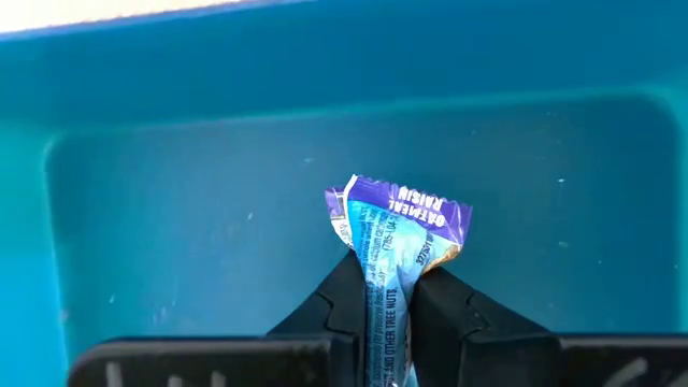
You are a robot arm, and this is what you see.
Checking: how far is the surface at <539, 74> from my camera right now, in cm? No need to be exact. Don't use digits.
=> ten centimetres
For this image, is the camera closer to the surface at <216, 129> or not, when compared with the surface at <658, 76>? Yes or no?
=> no
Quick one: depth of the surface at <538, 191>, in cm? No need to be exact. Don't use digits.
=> twelve centimetres
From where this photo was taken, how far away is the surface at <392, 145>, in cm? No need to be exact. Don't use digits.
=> thirteen centimetres
